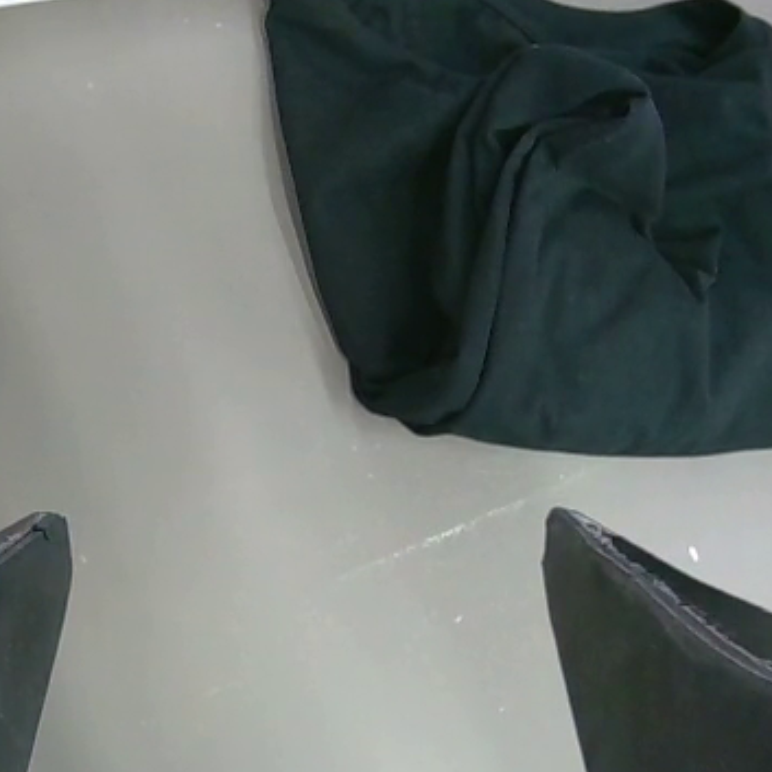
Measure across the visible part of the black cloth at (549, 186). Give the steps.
Physical span ≈ 22.6 cm
Endpoints: (544, 448), (554, 4)
Apparent span = √((554 - 544)² + (448 - 4)²) = 444 px
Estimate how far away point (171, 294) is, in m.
0.376
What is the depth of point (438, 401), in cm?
37.4
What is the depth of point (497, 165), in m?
0.387
